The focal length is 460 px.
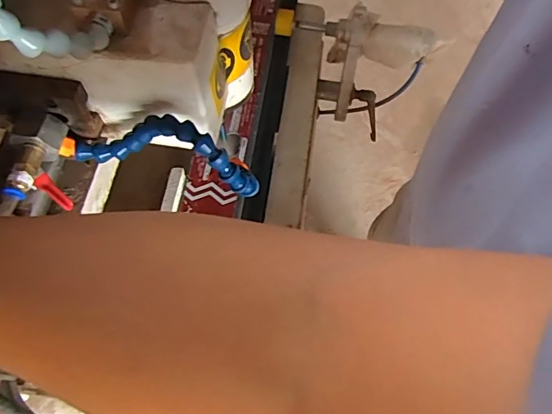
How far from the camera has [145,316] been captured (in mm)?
153

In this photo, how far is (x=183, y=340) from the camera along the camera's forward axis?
0.483ft

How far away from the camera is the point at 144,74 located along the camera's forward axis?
0.306m

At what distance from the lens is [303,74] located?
75.9 centimetres

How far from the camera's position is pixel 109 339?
0.495 feet

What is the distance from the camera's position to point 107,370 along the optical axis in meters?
0.149

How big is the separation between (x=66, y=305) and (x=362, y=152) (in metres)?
1.457

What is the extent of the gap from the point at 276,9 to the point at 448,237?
0.576 meters

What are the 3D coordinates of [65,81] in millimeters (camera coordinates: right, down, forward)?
(-145, -86, 319)

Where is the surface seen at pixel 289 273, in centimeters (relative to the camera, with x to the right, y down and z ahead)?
(0.5, 2.4, 16.2)

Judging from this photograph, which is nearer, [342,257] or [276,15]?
[342,257]

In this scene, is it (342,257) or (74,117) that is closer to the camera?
(342,257)

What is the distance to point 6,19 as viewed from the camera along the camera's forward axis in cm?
22.4

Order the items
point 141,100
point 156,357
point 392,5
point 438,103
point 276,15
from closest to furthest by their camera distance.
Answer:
point 156,357 → point 141,100 → point 276,15 → point 438,103 → point 392,5

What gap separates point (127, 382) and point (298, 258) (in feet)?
0.231

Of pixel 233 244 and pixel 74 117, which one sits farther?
pixel 74 117

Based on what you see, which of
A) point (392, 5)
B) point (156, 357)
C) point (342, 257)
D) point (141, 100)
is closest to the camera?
point (156, 357)

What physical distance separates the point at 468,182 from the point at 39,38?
0.240 meters

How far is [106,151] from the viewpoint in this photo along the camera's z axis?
35.5 cm

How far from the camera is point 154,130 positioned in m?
0.327

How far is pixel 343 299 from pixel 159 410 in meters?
0.068

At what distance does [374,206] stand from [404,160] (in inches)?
7.92

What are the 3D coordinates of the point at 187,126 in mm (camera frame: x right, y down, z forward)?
(-61, -56, 317)
